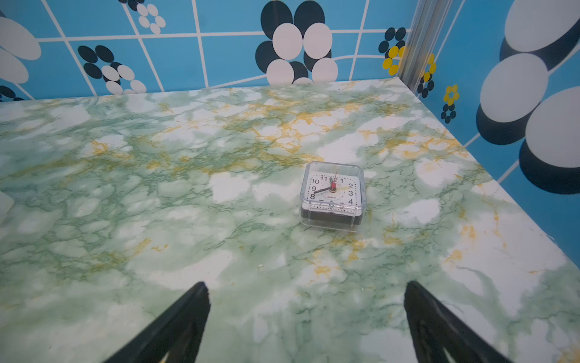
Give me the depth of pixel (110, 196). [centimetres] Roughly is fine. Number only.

22

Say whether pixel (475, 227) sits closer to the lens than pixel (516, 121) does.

Yep.

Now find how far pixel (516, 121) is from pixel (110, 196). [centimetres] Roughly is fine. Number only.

50

